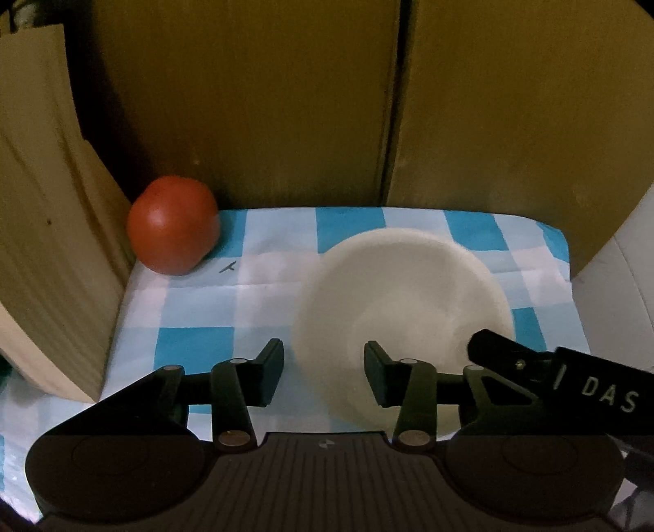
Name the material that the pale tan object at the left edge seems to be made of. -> Wood
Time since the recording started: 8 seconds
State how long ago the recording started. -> The recording started 8 seconds ago.
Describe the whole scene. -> A red tomato and a round white bowl rest on a blue-and-white checked cloth, with brown panels behind them and a pale wooden object on the left. A black two-fingered gripper reaches in from the bottom of the view.
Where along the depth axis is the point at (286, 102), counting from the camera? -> 17.4 cm
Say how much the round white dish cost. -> The photo doesn't show what the dish cost, so I can't tell.
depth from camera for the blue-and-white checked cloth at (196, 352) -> 17.7 cm
